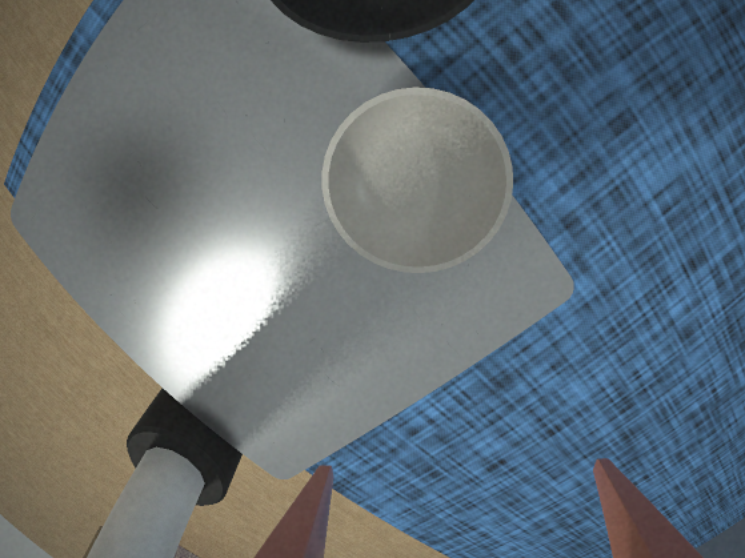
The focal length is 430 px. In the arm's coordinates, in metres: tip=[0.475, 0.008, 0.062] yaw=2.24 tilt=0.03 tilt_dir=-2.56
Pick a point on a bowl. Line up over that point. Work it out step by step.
Bowl: at (417, 180)
Going straight down, the gripper lands at: (443, 260)
Offset right in the picture ~ -0.014 m
Offset up in the picture ~ 0.043 m
Picture right, in the arm's axes = (cos(yaw), sin(yaw)) = (cos(2.24), sin(2.24)) = (-0.620, 0.784)
Picture up, in the arm's axes = (-sin(yaw), cos(yaw)) = (-0.784, -0.620)
Move = offset right * picture right + offset up * picture up = -0.014 * (-0.620, 0.784) + 0.043 * (-0.784, -0.620) = (-0.025, -0.038) m
Goal = tip + move = (0.475, 0.008) + (-0.025, -0.038) = (0.450, -0.030) m
Distance to move = sqrt((-0.025)**2 + (-0.038)**2) = 0.045 m
Lined up to begin with (within 0.02 m)? 0.045 >= 0.02, so no
